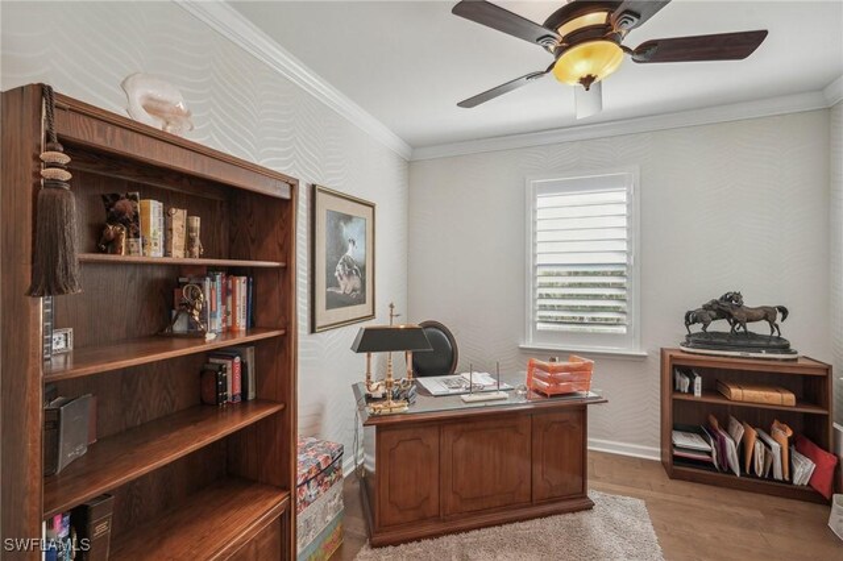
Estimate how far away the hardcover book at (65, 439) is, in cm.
113.5
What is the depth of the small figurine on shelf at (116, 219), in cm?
130.5
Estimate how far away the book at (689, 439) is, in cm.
288.7
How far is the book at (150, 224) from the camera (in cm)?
134.9
